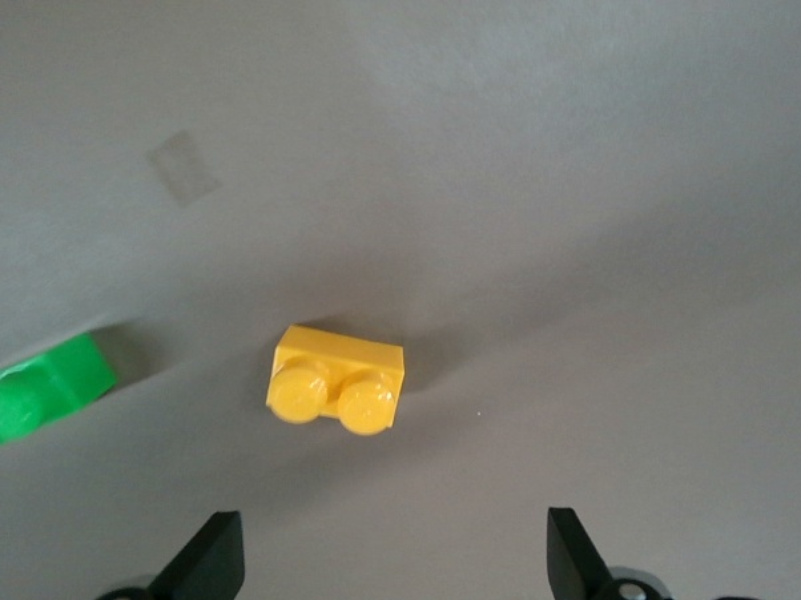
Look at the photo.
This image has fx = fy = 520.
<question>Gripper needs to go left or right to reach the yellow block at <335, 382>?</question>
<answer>left</answer>
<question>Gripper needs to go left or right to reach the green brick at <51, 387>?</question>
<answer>left</answer>
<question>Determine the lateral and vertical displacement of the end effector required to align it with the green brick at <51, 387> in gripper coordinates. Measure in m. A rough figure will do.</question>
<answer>0.16 left, 0.03 up</answer>
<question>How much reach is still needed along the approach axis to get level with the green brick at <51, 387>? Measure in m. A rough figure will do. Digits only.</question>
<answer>0.07</answer>
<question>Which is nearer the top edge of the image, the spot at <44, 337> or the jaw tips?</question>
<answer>the spot at <44, 337></answer>
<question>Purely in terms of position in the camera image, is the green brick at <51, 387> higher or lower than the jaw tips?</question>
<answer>higher</answer>
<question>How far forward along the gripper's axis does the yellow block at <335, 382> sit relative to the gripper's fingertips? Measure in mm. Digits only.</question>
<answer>91</answer>
